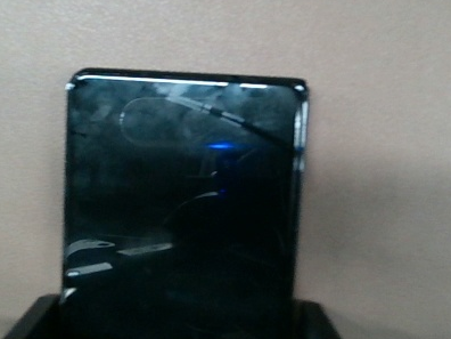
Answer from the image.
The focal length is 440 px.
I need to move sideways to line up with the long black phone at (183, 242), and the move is 2 mm right.
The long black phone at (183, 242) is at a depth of 134 mm.
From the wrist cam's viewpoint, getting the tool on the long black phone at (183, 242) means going up.
